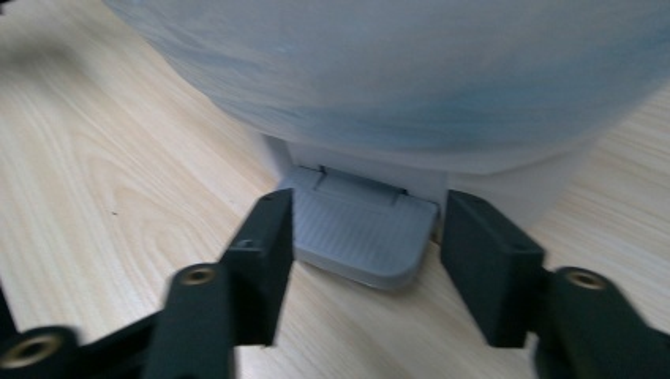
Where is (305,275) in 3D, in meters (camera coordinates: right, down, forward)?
(-0.013, 0.039, 0.156)

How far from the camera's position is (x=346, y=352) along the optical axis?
133 millimetres

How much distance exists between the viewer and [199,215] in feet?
0.609

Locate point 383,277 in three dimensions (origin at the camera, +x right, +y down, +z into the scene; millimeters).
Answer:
(17, 31, 119)

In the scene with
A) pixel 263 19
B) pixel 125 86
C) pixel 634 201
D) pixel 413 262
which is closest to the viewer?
pixel 263 19

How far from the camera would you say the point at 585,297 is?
2.38 inches

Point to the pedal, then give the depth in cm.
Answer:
[359,229], 13.2 cm

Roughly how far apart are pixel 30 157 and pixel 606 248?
34.4cm

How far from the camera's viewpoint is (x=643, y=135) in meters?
0.176

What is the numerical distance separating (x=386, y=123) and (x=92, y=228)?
0.186 metres

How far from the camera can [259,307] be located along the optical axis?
0.073 meters

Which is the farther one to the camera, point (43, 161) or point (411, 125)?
point (43, 161)

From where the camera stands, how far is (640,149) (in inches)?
6.72

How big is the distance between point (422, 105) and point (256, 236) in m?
0.047

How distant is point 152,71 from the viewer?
0.288 meters

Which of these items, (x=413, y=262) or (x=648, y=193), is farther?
(x=648, y=193)

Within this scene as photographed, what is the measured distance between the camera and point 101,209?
19.9 centimetres

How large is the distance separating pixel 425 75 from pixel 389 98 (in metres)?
0.011
